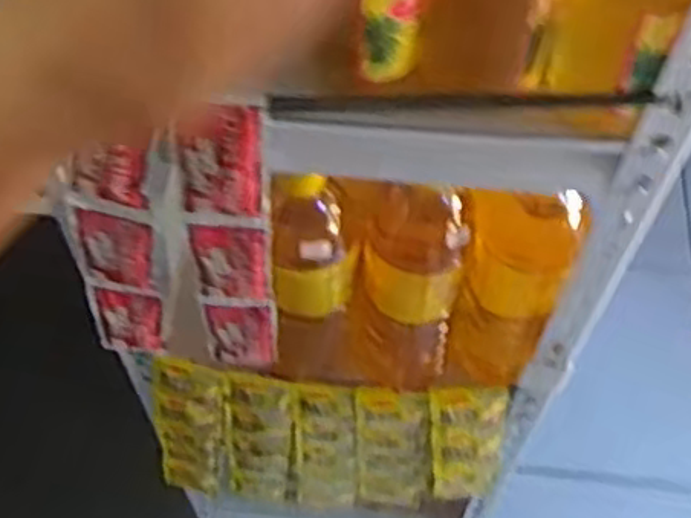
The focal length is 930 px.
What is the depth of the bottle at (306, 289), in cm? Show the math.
Edge pixels: (310, 173), (316, 380)
Physical span ≈ 16.8 cm
Span in pixels = √((316 - 310)² + (380 - 173)²) = 207 px
Depth = focal length · physical span / span in pixels = 930 · 16.8 / 207 = 75.5 cm
